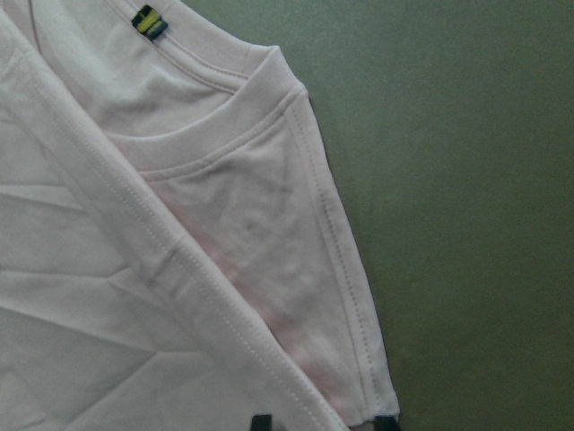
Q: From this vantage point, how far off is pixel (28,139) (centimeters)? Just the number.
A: 20.7
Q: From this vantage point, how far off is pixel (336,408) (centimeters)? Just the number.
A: 16.4
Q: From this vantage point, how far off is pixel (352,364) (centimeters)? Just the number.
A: 16.4
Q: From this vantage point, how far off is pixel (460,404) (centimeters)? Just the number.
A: 15.4
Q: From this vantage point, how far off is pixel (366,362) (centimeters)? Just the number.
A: 16.3
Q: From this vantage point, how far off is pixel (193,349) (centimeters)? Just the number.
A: 18.0
